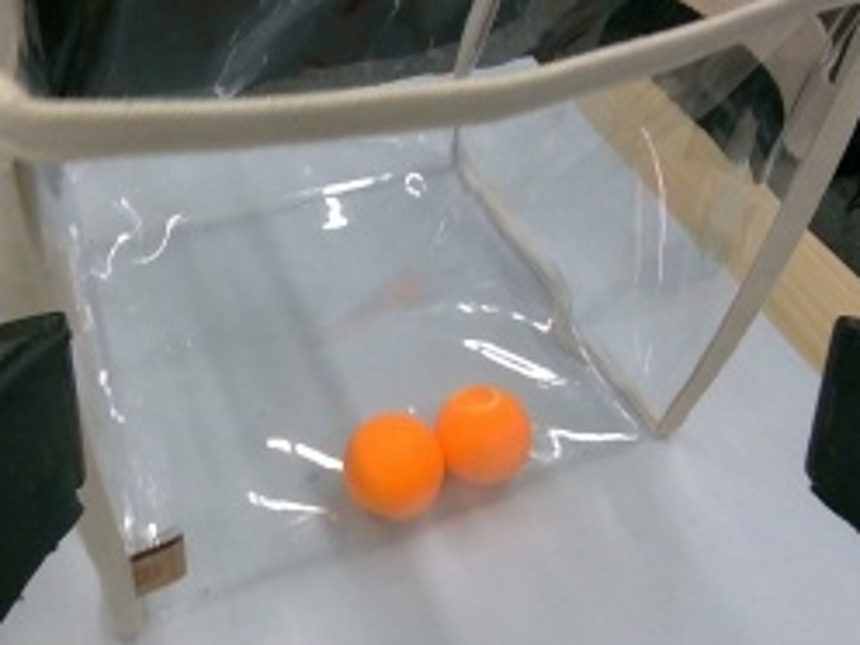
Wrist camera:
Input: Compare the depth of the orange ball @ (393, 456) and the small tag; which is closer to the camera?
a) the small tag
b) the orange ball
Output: a
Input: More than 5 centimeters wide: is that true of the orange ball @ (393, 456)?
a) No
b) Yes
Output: a
